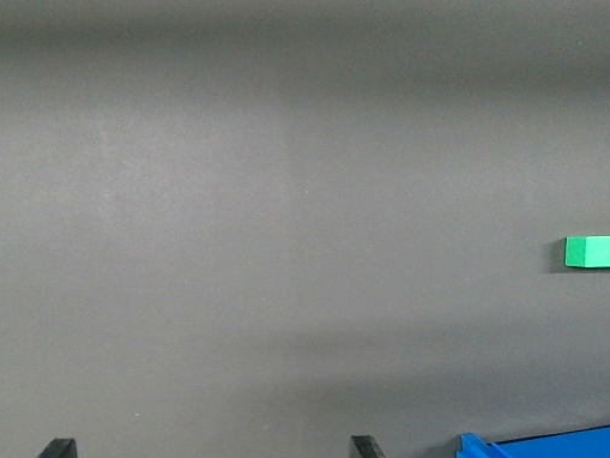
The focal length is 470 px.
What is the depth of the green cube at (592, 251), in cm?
54.6
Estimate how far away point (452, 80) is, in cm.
53.5
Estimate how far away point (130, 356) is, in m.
0.57
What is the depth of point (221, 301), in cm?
56.0
